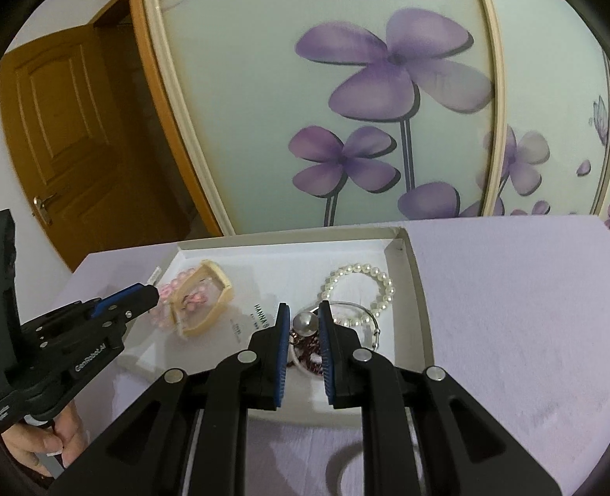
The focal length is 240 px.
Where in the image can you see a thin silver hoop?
[373,330]

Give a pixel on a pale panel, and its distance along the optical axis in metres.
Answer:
[266, 93], 0.473 metres

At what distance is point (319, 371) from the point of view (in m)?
0.16

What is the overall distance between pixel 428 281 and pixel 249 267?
19.3 centimetres

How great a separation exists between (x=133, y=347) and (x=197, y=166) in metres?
0.53

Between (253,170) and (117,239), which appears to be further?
(117,239)

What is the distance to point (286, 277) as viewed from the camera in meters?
0.25

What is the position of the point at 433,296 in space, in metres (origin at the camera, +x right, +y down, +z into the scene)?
(0.117, 0.044, 0.195)

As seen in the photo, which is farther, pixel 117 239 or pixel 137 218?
pixel 137 218

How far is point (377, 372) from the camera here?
0.07 m

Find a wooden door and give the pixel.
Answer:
(59, 120)

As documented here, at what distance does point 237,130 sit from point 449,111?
52.9 cm

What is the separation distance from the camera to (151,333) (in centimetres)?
21.8

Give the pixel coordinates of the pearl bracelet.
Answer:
[379,275]

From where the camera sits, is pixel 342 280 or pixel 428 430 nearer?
pixel 428 430

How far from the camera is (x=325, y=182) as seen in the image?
0.62 m

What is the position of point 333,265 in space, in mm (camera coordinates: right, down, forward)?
(30, 18, 249)

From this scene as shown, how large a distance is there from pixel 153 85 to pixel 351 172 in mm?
585

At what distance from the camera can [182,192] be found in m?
1.92

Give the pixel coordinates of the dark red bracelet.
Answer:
[309,353]

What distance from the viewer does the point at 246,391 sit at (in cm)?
6.3

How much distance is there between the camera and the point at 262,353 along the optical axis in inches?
3.17
